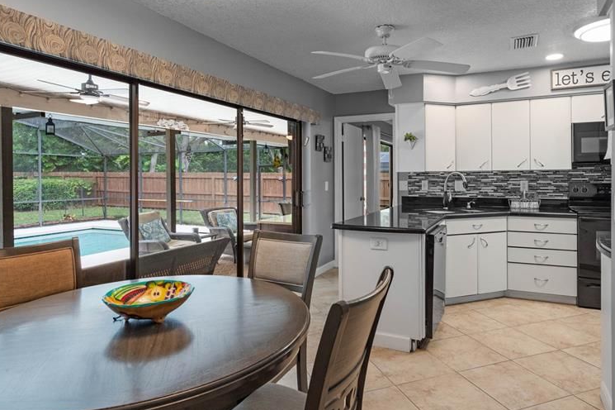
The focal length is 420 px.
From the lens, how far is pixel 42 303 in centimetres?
175

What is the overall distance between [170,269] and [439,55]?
3127mm

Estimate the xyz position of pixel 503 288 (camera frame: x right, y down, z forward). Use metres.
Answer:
(2.04, 0.85, 4.31)

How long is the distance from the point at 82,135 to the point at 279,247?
151cm

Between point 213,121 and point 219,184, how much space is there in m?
0.59

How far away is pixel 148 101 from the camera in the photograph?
3.10 metres

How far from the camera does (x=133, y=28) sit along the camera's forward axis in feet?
9.11

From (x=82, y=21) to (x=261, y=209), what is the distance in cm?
262

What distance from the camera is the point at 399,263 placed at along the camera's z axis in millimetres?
3045

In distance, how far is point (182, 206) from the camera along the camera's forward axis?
3519 millimetres

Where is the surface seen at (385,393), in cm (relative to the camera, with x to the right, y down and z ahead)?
(46, 109, 250)

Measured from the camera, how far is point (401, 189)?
5.03 m

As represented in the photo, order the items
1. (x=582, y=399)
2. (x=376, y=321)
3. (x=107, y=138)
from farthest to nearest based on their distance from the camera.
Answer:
(x=107, y=138) → (x=582, y=399) → (x=376, y=321)

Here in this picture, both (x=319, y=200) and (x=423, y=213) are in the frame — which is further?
(x=319, y=200)

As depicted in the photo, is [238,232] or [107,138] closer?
[107,138]

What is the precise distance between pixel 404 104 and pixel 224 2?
2.62m

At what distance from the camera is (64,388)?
3.46 feet

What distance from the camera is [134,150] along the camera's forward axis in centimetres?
300

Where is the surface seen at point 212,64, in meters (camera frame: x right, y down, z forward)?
(-0.81, -1.20, 3.53)

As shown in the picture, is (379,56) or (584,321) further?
(584,321)

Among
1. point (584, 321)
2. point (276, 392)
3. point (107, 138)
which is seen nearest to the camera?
point (276, 392)

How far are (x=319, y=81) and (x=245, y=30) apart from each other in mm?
1886

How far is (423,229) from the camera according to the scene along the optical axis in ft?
9.61
